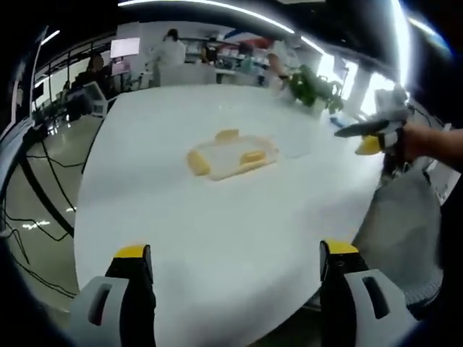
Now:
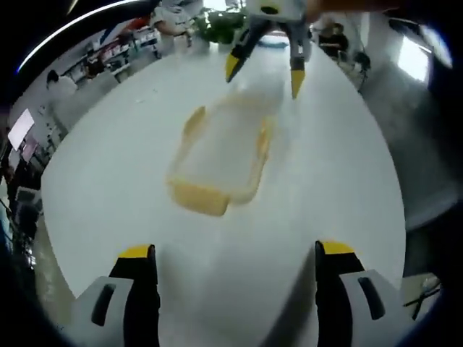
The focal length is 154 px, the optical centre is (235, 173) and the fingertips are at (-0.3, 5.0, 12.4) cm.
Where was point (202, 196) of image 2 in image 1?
[198, 162]
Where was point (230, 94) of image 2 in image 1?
[265, 137]
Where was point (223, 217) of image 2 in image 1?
[197, 175]
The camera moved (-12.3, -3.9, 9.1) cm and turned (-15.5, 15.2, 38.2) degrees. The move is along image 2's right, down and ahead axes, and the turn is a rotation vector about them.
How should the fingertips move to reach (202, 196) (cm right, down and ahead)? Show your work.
Match in image 1: (198, 162)
Lens distortion: small
With the camera's turn undone = (198, 162) rotated by (15.5, -15.2, -38.2) degrees = (138, 162)
Shift in x = 138 - 202 = -64 px
Pixels from centre = 138 - 235 = -97 px
Depth = (focal length * move right - pixels from centre * move ahead) / shift = (154 * (-12.3) - (-97) * 9.1) / (-64) = (-1894.2 - (-882.7)) / (-64) = -1011.5 / (-64) = 15.8 cm
Right of the camera = (x - centre x) * depth / focal length = (202 - 235) * 15.8 / 154 = -3.4 cm
Down from the camera = (y - centre y) * depth / focal length = (196 - 173) * 15.8 / 154 = 2.4 cm
From the fingertips = (right, down, depth) - fingertips = (-3.4, 2.4, 15.8) - (-0.3, 5.0, 12.4) = (-3.1, -2.6, 3.4) cm
Is that point where the fingertips would close? no
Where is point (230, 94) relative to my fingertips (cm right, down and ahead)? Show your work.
Match in image 1: (265, 137)
Lens distortion: small
With the camera's turn undone = (265, 137) rotated by (15.5, -15.2, -38.2) degrees = (181, 93)
Shift in x = 181 - 230 = -49 px
Pixels from centre = 181 - 235 = -54 px
Depth = (focal length * move right - pixels from centre * move ahead) / shift = (154 * (-12.3) - (-54) * 9.1) / (-49) = (-1894.2 - (-491.4)) / (-49) = -1402.8 / (-49) = 28.6 cm
Right of the camera ≈ -1.1 cm
Down from the camera ≈ -16.3 cm
From the fingertips = (right, down, depth) - fingertips = (-1.1, -16.3, 28.6) - (-0.3, 5.0, 12.4) = (-0.8, -21.3, 16.2) cm
Is that point where the fingertips would close? no
